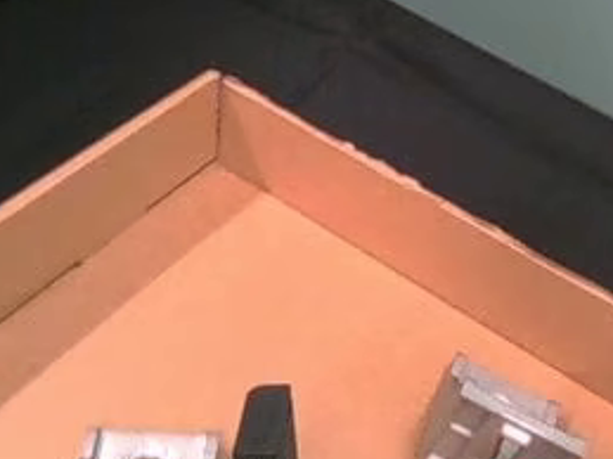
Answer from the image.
Input: what is distance of the angle iron at pixel (x=495, y=436) to the camera
Output: around 0.244 m
Input: How far into the scene is pixel (x=275, y=10), counting from the camera?
Output: around 0.416 m
Input: Tell me the distance from the viewpoint to pixel (x=573, y=327).
Output: around 0.287 m
Input: Please tell me the depth of pixel (x=382, y=240) as seen from the camera.
Output: around 0.316 m
Input: What's the distance from my viewpoint to pixel (x=372, y=344)?
Output: around 0.300 m
Input: Give me the depth of pixel (x=5, y=356).
Output: around 0.285 m
Input: Check: pixel (x=50, y=351) nearer than 0.7 m to camera? (Y/N)
Output: Y
Input: If I'm looking through this camera, how far away is pixel (x=112, y=415)?
Output: around 0.277 m
